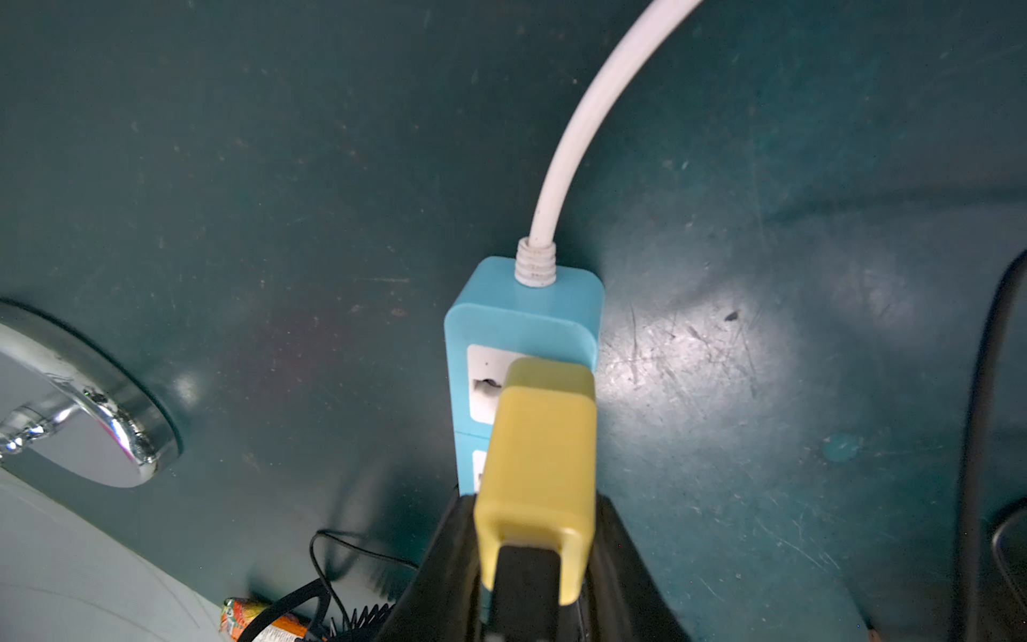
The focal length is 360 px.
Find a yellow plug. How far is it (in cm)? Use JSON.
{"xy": [536, 496], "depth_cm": 6.9}
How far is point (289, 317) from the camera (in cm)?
17.6
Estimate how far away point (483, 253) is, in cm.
13.4
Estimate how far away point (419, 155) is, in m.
0.122
